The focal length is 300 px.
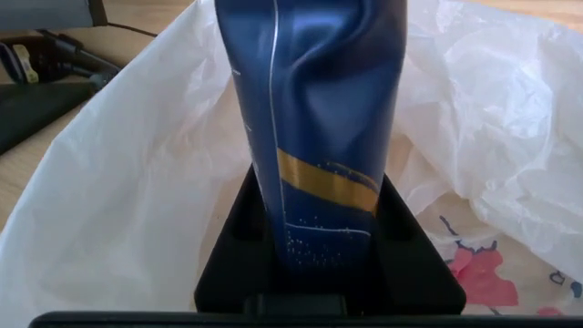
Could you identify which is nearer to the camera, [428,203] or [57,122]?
[428,203]

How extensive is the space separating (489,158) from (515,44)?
0.056m

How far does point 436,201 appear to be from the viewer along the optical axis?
180mm

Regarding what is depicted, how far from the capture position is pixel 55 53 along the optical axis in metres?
0.408

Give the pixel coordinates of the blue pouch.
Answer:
[313, 118]

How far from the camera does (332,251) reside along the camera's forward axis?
69mm

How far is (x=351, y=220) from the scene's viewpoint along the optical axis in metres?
0.066

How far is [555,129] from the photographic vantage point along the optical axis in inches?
5.65

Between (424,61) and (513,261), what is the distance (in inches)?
4.69

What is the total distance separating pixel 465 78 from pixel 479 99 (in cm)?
1.4

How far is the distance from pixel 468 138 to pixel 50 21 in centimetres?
31.7

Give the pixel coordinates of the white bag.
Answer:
(137, 210)

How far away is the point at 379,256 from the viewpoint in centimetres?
7.0

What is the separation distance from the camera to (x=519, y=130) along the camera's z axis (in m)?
0.147

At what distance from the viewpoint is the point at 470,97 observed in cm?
14.1

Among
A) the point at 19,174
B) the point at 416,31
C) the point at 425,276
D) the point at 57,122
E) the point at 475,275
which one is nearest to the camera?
the point at 425,276

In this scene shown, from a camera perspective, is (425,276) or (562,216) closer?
(425,276)

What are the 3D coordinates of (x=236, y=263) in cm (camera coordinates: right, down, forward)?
(-1.3, 2.3, 7.0)

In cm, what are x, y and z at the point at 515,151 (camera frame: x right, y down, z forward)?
(11.5, -0.7, 15.0)
